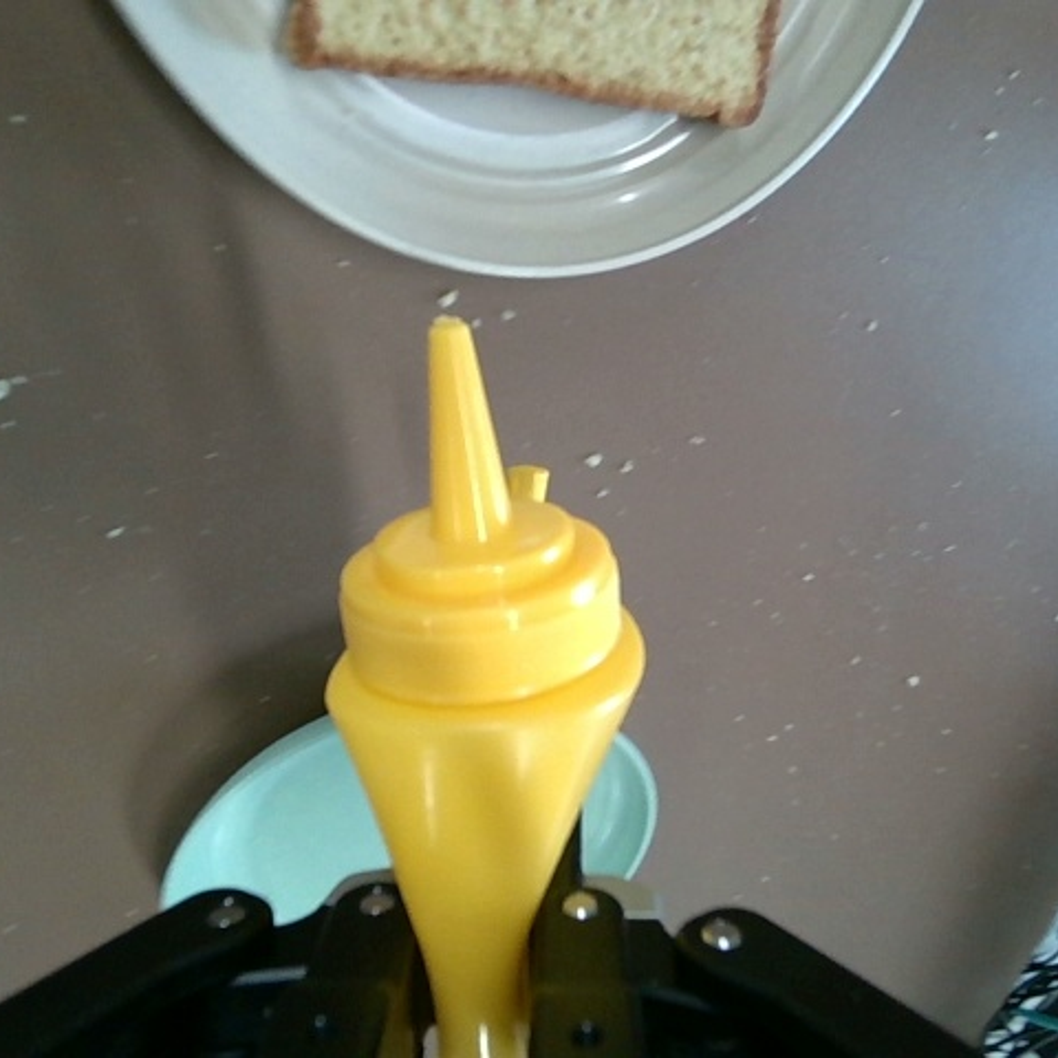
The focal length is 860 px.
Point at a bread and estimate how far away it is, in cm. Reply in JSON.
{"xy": [686, 56], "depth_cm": 20.7}
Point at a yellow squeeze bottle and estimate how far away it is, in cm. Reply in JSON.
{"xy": [486, 677], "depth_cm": 10.8}
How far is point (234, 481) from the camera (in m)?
0.26
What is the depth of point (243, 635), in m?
0.28
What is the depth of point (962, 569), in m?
0.39
